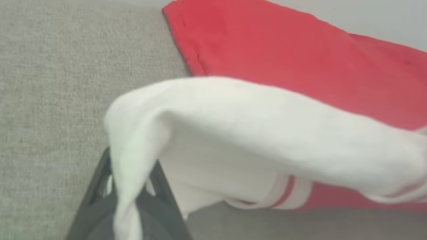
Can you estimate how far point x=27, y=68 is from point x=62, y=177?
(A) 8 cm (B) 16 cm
(A) 8 cm
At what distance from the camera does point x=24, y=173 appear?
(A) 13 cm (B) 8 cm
(A) 13 cm
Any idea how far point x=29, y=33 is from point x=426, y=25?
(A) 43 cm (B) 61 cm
(B) 61 cm
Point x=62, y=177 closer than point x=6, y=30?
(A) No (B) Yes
(B) Yes
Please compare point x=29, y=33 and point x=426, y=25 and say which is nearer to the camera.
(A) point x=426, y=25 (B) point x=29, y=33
(B) point x=29, y=33
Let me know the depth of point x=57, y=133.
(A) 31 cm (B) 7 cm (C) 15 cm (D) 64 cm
(C) 15 cm
